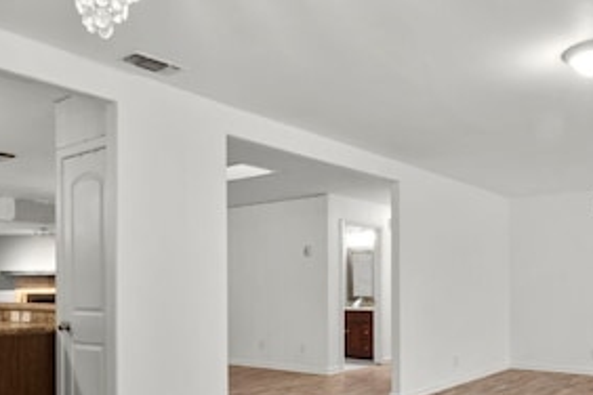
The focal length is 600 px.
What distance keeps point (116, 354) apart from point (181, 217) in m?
0.96

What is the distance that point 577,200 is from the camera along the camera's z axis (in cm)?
794

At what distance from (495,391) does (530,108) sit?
11.3 feet

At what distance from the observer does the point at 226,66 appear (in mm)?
3679

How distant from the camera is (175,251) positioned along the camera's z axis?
394cm

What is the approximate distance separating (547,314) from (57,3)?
7.17m

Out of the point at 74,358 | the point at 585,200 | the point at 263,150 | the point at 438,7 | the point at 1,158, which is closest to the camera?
the point at 438,7

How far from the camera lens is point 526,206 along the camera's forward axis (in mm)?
8384

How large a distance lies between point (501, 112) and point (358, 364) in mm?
5266

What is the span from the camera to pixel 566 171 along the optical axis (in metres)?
6.66

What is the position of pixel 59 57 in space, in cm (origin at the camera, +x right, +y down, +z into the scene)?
(-127, -73, 356)

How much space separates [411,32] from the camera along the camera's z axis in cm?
321

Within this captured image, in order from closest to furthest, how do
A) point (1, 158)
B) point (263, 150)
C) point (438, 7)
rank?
point (438, 7) < point (263, 150) < point (1, 158)

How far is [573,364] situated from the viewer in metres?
7.63

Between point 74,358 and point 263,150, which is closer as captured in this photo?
point 74,358

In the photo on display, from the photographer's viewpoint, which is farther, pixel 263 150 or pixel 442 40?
pixel 263 150

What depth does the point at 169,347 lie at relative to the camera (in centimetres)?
381

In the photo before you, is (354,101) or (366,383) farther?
(366,383)

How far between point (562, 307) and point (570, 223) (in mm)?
1157

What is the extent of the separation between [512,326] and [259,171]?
428 cm

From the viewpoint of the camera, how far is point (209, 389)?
4001mm

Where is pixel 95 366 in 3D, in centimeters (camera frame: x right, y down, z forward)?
(-126, 109, 384)

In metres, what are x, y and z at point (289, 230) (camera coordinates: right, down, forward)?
(-0.07, 0.49, 8.49)
